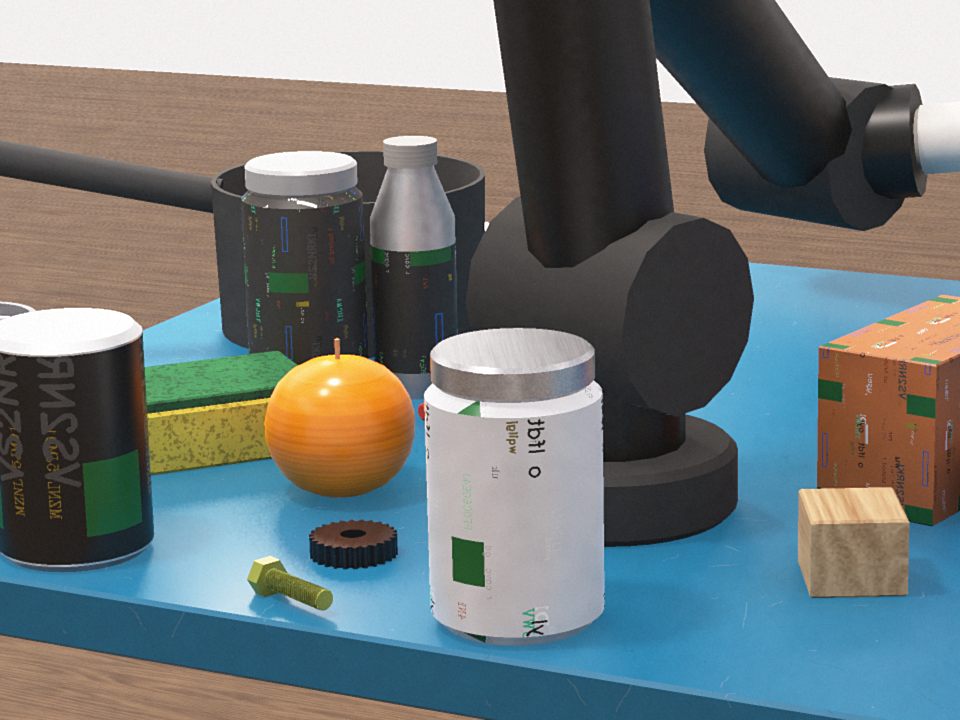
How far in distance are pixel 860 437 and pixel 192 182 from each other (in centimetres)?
53.3

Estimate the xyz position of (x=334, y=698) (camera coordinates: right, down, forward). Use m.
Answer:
(-0.150, 0.350, 2.736)

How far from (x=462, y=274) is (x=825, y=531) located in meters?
0.49

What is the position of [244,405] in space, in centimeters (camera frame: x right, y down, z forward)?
(-12.3, 2.4, 138.2)

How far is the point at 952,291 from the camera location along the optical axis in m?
1.72

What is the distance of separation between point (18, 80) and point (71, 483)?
222.09 inches

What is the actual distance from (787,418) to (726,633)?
0.33m

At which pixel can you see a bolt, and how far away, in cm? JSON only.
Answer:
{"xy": [279, 581], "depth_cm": 118.5}

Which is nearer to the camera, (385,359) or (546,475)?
(546,475)

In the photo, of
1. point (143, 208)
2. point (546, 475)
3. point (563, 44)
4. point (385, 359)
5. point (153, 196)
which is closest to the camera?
point (546, 475)

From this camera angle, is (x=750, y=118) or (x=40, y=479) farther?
(x=750, y=118)

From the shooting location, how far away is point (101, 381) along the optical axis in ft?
3.98

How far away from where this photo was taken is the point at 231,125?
6020 millimetres

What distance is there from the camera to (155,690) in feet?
9.08

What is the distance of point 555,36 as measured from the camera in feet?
3.92

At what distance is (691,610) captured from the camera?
1.17 metres

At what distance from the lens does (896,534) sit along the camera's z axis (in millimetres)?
1169

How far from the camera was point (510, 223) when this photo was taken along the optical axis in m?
1.28
